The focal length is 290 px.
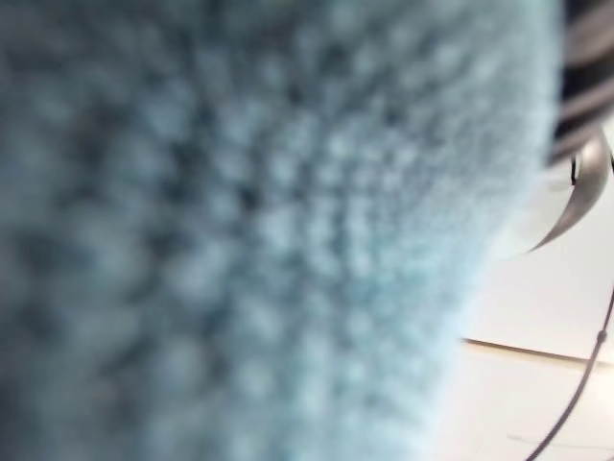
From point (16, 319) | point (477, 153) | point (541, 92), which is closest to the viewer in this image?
point (16, 319)

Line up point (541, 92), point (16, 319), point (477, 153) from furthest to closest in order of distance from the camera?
1. point (541, 92)
2. point (477, 153)
3. point (16, 319)

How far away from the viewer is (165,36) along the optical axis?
3.8 cm

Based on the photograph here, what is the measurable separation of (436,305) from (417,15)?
5.2cm

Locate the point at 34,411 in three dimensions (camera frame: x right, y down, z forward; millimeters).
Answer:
(-31, 19, 31)

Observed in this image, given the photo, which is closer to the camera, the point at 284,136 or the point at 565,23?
the point at 284,136

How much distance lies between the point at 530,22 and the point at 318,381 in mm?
99

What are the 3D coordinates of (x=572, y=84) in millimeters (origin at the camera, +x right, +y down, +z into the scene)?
(87, -52, 95)

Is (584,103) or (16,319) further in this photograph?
(584,103)

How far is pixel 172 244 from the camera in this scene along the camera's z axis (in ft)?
0.132

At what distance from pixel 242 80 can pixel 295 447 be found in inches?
2.12

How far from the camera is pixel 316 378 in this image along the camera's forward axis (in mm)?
46

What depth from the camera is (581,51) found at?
0.087 m

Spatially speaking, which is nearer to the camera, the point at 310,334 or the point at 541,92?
the point at 310,334

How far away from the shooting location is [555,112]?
98 millimetres

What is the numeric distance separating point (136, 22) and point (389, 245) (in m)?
0.068

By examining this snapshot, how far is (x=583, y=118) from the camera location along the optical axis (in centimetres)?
10.6

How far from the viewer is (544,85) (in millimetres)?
84

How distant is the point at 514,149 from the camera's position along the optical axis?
0.297ft

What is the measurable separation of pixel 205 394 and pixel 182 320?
11 mm

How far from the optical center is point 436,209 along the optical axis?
62 mm

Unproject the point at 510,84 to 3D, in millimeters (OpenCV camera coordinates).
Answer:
(54, -43, 79)
